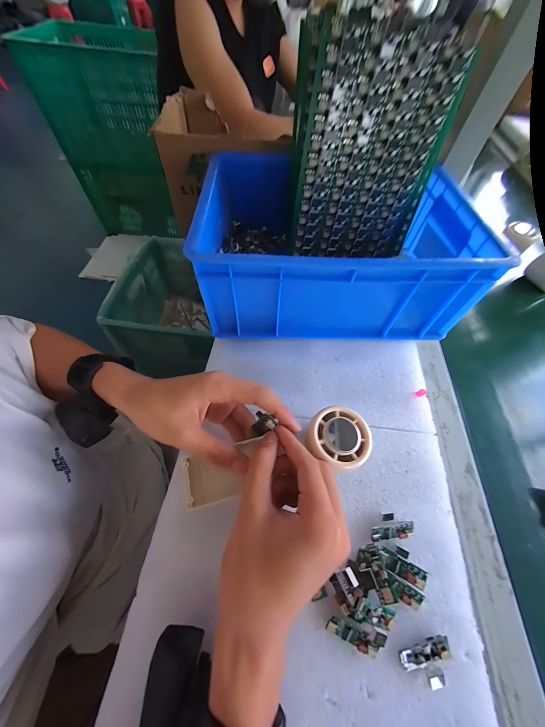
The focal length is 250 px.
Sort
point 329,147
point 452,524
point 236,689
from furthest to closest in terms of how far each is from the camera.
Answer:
point 329,147
point 452,524
point 236,689

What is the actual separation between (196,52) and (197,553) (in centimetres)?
94.6

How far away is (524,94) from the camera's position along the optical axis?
34.03 inches

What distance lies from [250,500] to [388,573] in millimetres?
139

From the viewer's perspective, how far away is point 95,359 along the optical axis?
26.4 centimetres

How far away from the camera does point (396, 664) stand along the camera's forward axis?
0.189 m

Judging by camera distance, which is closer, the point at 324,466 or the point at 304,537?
the point at 304,537

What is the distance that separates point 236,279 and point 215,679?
293mm

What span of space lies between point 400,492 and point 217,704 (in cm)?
20.1

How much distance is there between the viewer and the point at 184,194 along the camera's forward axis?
0.438m

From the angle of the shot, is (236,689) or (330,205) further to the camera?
(330,205)

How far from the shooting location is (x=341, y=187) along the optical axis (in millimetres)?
327

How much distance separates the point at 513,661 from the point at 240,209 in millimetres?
616

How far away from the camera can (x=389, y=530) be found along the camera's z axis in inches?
8.92

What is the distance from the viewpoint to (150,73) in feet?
3.844

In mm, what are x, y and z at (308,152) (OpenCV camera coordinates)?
(42, -249, 299)

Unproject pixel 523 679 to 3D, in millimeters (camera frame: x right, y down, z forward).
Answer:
(207, 260, 209)

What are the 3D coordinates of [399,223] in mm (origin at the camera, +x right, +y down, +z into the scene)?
(185, -203, 368)

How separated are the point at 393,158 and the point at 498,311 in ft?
1.463

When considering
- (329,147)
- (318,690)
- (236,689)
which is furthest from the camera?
(329,147)

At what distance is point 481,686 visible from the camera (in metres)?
0.186

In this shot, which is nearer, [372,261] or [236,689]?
[236,689]

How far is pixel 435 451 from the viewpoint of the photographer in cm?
27.0
